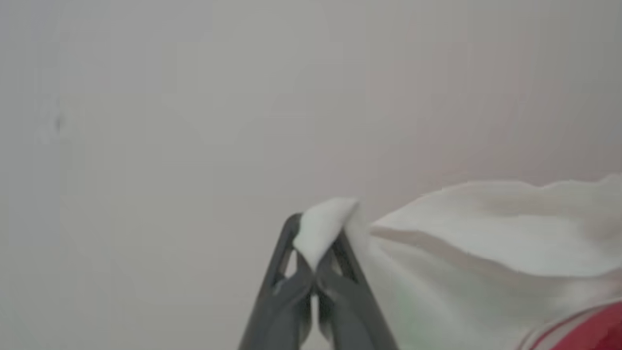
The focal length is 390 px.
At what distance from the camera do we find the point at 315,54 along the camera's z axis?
365mm

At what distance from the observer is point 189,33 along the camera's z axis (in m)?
0.341

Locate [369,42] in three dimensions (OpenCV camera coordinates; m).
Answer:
(0.056, -0.127, 0.369)

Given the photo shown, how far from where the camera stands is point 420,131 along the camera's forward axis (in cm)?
38.6

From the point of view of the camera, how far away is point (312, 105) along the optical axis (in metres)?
0.370

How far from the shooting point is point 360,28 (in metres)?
0.367

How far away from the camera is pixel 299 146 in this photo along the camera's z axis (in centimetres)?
37.3

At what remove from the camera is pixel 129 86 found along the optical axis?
0.338 m

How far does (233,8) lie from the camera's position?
345 millimetres

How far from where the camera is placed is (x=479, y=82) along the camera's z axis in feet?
1.264
